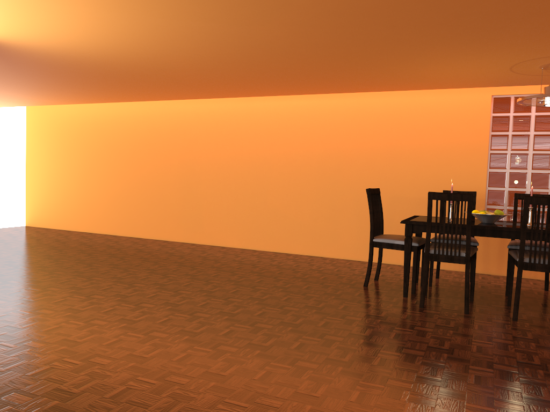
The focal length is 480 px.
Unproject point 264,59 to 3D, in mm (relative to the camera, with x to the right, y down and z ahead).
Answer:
(-76, -1066, 3456)

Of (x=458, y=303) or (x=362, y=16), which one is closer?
(x=362, y=16)

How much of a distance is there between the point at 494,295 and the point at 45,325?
3180mm

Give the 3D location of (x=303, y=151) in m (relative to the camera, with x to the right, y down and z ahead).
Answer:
(0.32, -0.62, 5.33)

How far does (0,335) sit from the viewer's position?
2.45m

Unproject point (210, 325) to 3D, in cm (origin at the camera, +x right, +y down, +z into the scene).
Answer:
(-37, 68, 272)

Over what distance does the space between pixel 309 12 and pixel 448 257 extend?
6.04 ft

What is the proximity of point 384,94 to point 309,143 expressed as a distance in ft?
3.11

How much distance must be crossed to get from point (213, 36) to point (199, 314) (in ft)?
5.63

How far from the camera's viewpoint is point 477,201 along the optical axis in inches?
182

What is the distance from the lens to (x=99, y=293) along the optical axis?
335cm

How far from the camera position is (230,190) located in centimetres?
573

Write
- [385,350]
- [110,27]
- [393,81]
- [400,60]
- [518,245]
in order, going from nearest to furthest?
[385,350]
[110,27]
[400,60]
[518,245]
[393,81]

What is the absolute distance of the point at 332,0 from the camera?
2284 mm

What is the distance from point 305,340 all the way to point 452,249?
1.33 m

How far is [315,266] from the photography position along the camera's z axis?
467 centimetres

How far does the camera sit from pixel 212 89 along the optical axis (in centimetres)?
473

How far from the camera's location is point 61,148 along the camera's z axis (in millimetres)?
6827

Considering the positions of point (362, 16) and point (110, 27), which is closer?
point (362, 16)

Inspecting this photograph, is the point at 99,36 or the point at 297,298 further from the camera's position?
the point at 297,298

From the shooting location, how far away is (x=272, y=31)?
2.80 metres

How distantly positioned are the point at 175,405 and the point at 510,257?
8.65 feet

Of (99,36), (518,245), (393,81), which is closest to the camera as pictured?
(99,36)
